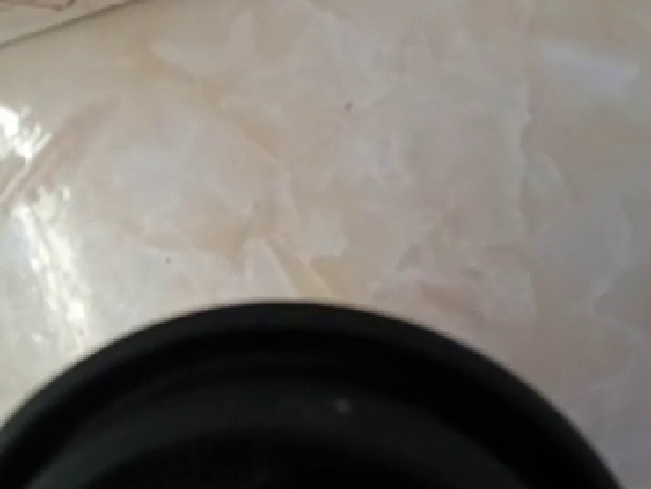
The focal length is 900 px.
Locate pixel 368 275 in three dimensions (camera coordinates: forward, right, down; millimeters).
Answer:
(209, 10, 7)

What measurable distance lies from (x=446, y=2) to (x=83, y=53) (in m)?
0.093

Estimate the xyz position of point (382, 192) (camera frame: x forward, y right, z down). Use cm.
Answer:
(20.9, 1.3, -1.2)

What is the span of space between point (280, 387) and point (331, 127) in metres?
0.129

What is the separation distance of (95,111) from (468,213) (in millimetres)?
97

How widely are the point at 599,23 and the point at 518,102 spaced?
27mm

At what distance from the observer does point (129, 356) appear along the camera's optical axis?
0.099 meters

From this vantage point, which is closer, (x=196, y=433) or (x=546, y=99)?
(x=196, y=433)

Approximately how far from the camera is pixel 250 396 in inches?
3.49

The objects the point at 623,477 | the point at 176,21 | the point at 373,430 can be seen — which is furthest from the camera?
the point at 176,21

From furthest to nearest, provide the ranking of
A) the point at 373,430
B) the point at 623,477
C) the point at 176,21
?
the point at 176,21 > the point at 623,477 > the point at 373,430

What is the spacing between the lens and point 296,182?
0.697ft

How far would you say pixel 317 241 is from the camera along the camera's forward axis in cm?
21.1

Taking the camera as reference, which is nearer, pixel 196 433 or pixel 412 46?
pixel 196 433

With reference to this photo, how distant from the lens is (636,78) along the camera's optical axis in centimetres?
19.9

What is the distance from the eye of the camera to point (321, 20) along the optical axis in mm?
213

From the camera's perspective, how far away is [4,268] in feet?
0.739

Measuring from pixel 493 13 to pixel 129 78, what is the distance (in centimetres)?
9.1

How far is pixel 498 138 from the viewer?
0.670ft

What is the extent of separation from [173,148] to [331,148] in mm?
40

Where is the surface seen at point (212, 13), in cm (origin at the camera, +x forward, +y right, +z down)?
(21.8, -2.8, -5.7)

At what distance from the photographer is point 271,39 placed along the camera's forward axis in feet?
0.705

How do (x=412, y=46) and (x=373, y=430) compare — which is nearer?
(x=373, y=430)
